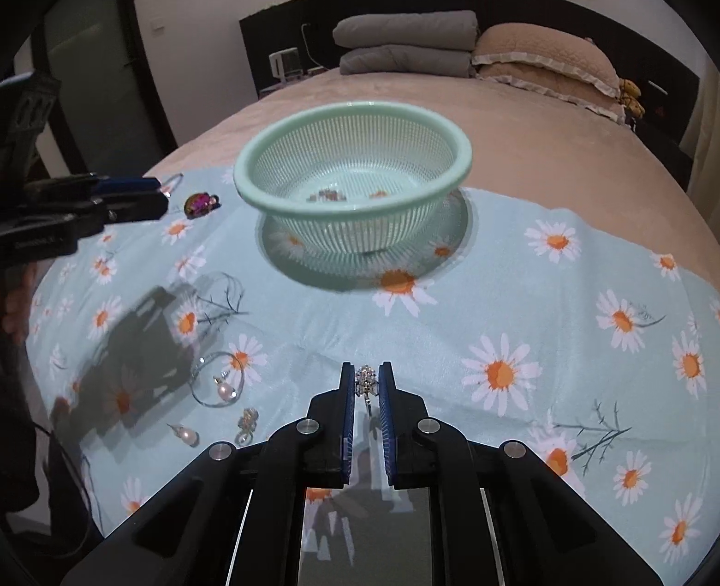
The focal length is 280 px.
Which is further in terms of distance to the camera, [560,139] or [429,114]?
[560,139]

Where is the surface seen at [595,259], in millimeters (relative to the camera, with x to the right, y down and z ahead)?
(220, -33, 197)

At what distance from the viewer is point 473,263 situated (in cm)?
21.8

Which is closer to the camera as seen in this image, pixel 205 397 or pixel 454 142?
pixel 205 397

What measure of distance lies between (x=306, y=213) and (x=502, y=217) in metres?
0.189

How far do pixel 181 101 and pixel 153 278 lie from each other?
181.0cm

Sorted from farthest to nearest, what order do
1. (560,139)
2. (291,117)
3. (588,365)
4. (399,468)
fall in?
1. (560,139)
2. (291,117)
3. (588,365)
4. (399,468)

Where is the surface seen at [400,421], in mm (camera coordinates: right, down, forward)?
(12, 37, 77)

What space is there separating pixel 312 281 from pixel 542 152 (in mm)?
420

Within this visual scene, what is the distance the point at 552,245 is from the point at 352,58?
4.175 feet

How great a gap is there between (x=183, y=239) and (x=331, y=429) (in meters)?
0.320

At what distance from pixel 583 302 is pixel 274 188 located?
305mm

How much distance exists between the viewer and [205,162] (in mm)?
464

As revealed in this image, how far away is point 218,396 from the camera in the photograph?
173mm

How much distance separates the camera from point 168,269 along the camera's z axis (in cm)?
26.0

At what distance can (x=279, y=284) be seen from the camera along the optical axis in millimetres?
226

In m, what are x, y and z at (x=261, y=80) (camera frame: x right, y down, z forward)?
(-0.740, -1.613, 1.610)

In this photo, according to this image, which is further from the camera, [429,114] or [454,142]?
[429,114]

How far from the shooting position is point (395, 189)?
0.942 ft

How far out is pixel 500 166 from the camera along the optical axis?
31.7 centimetres

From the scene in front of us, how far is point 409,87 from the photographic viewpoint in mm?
667

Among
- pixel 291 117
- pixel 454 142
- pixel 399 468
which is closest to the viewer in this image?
pixel 399 468

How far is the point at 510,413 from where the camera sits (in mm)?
144
